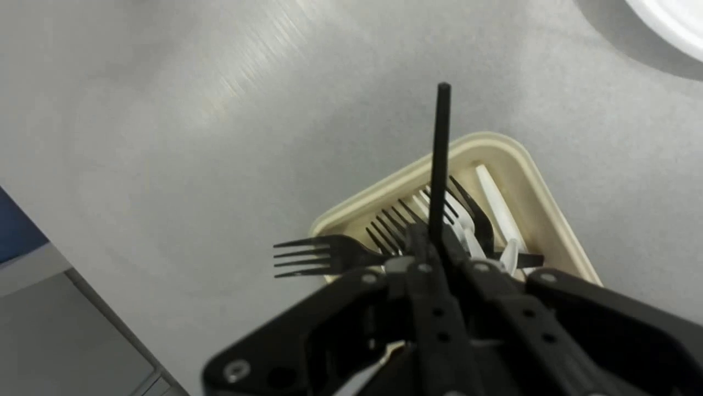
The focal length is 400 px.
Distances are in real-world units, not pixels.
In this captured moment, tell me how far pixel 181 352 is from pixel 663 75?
0.469 m

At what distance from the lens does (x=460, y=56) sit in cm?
25.2

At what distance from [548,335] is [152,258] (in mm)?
383

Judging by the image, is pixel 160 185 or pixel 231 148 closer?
pixel 231 148

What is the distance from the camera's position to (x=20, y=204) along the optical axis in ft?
1.368

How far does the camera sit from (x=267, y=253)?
0.348 metres

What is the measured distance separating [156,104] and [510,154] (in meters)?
0.274

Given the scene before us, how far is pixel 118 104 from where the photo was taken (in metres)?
0.339

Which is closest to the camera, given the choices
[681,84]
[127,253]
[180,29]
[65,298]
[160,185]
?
[681,84]

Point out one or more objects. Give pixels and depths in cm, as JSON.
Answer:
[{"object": "white fork", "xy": [458, 211], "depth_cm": 24.9}]

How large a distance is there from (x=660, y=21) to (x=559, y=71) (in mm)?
50

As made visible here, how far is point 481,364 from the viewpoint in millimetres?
88

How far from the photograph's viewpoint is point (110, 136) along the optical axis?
0.353 metres

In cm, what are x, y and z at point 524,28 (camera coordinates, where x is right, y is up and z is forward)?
(10.0, 10.1, 23.8)

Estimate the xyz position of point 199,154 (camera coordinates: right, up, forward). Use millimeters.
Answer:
(-128, 38, 333)

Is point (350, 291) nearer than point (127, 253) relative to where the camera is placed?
Yes

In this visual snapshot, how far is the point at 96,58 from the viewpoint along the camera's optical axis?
12.96 inches

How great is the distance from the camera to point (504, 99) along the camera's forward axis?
253mm
